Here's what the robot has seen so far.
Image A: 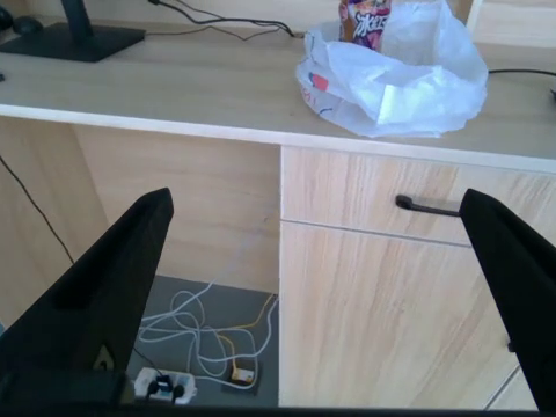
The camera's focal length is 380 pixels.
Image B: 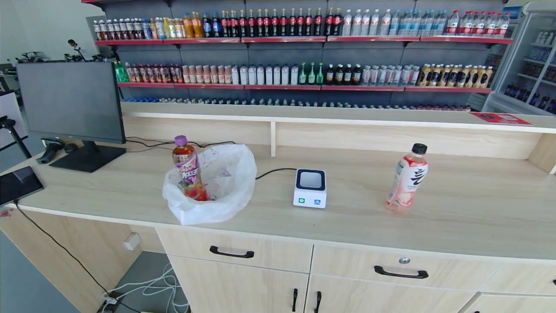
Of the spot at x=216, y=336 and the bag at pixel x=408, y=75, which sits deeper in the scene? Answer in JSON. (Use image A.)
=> {"result": "spot at x=216, y=336"}
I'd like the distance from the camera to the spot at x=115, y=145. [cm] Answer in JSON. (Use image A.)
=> {"result_cm": 114.1}
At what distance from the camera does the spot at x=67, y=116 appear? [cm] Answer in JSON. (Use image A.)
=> {"result_cm": 53.2}
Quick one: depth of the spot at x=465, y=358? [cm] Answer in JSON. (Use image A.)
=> {"result_cm": 68.5}
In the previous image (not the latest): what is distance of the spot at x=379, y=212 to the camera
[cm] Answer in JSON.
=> {"result_cm": 53.6}
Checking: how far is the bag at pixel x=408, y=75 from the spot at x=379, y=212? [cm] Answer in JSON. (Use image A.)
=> {"result_cm": 19.8}
